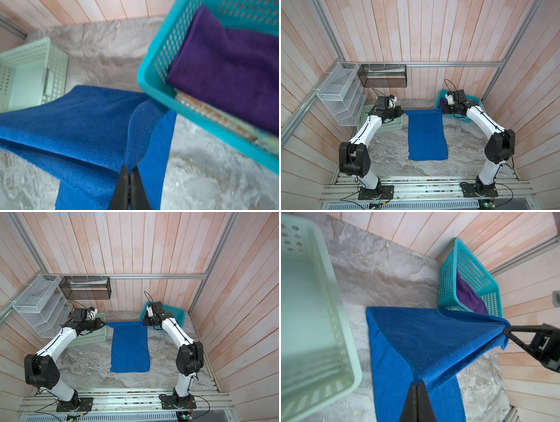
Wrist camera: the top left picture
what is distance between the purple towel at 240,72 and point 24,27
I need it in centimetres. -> 81.0 centimetres
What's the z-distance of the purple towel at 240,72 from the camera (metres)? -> 0.214 metres
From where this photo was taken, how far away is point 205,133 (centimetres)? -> 25.4 centimetres
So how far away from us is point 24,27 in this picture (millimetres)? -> 491 millimetres
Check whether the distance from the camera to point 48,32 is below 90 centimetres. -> yep
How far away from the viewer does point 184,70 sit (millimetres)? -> 232 millimetres
